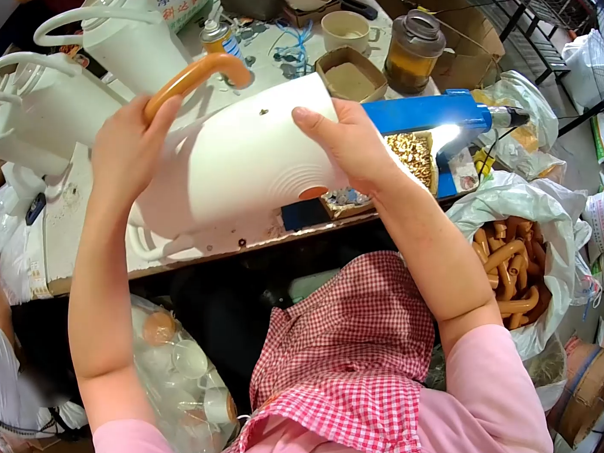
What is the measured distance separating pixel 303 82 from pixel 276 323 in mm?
466

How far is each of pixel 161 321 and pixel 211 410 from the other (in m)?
0.268

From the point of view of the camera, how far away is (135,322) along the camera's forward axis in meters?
0.596

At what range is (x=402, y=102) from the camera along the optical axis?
1.047ft

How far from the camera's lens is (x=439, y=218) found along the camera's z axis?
25.6 cm

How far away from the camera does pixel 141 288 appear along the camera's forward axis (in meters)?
1.055

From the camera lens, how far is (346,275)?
1.901ft

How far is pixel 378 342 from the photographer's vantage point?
49.4cm

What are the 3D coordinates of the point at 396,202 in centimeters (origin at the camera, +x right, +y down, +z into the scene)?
(9.6, -2.4, 25.5)

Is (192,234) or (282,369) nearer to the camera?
(192,234)

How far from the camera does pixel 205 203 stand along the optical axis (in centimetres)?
30.8

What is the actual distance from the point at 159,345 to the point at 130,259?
0.248 metres

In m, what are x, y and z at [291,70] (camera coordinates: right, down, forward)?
(-0.014, -0.358, 0.530)

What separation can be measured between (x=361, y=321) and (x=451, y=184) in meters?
0.333

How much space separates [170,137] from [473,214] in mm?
486

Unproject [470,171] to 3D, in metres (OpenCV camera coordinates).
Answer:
(0.372, -0.121, 0.482)

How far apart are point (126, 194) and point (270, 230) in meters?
0.306

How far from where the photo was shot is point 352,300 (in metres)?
0.542

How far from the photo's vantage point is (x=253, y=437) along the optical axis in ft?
0.707
